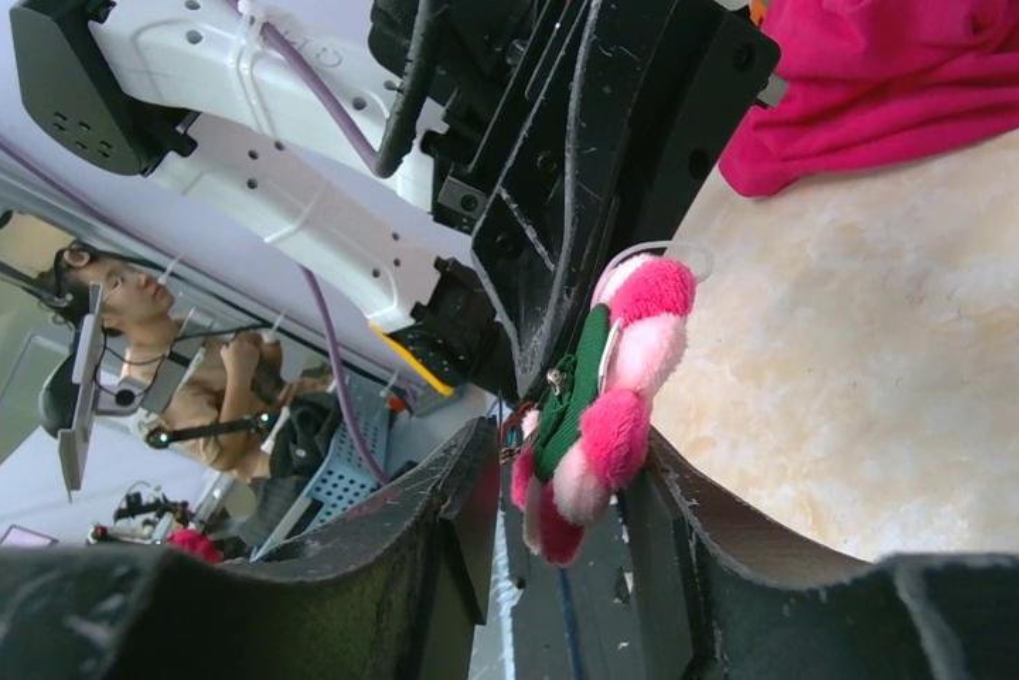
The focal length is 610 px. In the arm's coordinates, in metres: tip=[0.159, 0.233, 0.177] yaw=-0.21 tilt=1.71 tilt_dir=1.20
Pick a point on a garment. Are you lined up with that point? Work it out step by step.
Garment: pixel (917, 77)
Where the gripper would land if it went straight down: (558, 428)
Offset right in the image ≈ 0.137 m
Offset up in the image ≈ 0.233 m
Image right, in the arm's axes = (cos(yaw), sin(yaw)) = (cos(-0.21), sin(-0.21)) = (0.978, -0.208)
Image up, in the arm's axes = (-sin(yaw), cos(yaw)) = (0.208, 0.978)
Move = offset right · image right + offset up · image up = 0.137 · (0.978, -0.208) + 0.233 · (0.208, 0.978) = (0.182, 0.199) m
New position = tip + move = (0.159, 0.233) + (0.182, 0.199) = (0.341, 0.432) m
Length of the move = √(0.182² + 0.199²) = 0.270 m
Lined up (within 0.02 m)? 0.270 ≥ 0.02, so no
